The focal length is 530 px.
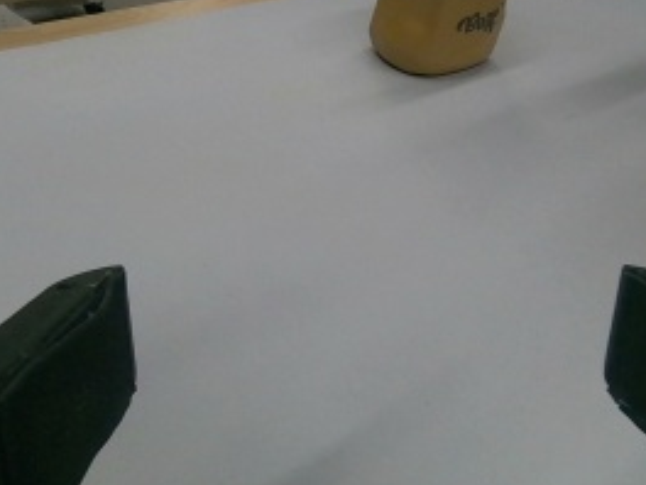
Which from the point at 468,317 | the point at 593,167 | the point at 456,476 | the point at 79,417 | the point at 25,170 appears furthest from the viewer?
the point at 593,167

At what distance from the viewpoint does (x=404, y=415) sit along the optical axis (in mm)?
164

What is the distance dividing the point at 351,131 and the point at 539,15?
252mm

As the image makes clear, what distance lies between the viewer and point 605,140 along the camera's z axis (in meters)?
0.294

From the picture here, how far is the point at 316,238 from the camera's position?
222 mm

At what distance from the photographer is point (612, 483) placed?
0.495 ft

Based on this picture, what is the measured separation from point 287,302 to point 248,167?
8.9 cm

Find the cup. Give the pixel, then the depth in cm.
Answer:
(441, 13), 31.5 cm

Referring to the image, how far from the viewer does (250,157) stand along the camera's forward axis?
0.868 feet

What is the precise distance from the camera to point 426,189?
0.829 feet

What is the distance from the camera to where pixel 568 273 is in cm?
21.5

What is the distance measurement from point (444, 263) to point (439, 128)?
0.355 ft

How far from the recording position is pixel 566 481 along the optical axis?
151 millimetres

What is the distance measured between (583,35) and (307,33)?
21.2 cm

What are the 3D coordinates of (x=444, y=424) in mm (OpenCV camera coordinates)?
(37, 56, 162)

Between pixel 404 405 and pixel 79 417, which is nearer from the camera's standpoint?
pixel 79 417

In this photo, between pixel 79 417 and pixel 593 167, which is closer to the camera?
pixel 79 417

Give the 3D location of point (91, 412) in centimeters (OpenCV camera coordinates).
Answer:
(-3.4, 2.5, 7.5)
